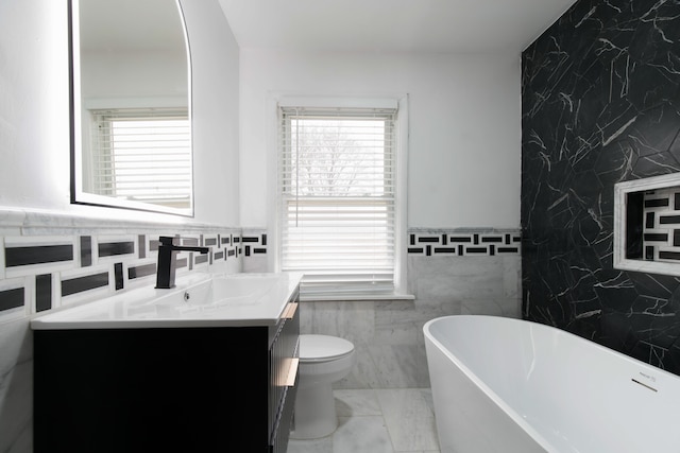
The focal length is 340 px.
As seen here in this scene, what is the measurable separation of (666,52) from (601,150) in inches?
18.8

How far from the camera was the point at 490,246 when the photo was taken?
2.49 m

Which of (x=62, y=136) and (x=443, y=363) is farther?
(x=443, y=363)

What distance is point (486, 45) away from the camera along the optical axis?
237cm

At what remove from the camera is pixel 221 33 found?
201 cm

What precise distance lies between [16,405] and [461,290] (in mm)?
2376

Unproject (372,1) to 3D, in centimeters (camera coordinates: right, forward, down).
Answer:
(18, 192, -128)

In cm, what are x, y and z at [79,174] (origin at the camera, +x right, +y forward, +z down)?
(-65, 84, -13)

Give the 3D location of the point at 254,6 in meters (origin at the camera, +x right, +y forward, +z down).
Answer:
(-0.50, 1.97, -1.28)

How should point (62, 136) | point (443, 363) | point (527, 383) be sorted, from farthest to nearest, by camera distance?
point (527, 383) → point (443, 363) → point (62, 136)

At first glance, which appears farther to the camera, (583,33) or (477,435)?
(583,33)

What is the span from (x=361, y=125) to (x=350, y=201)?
567 millimetres

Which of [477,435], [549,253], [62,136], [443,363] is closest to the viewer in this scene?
[62,136]

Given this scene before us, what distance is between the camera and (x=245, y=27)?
2154 mm

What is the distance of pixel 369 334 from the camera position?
2.42 metres

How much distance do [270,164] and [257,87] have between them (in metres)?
0.56

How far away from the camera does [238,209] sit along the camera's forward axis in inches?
93.8

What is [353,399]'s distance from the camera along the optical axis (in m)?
2.29

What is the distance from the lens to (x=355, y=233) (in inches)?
98.6

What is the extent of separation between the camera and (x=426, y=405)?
2.20m

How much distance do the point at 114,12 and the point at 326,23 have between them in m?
1.42

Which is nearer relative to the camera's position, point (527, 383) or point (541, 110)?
point (527, 383)

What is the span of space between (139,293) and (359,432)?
4.92ft
